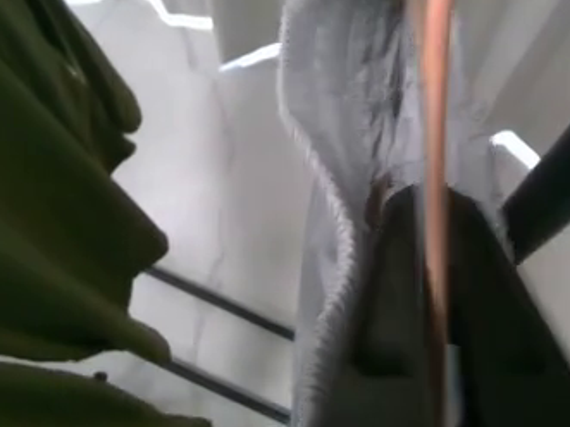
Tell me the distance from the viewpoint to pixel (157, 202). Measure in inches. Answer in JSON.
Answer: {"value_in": 48.1}
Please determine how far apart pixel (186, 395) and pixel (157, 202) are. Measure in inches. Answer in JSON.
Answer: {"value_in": 15.8}
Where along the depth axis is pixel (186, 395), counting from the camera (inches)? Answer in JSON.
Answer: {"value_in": 42.2}
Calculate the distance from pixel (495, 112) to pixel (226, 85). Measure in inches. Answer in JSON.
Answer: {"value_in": 24.4}
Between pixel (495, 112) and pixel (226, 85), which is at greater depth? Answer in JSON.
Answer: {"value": "pixel (226, 85)"}
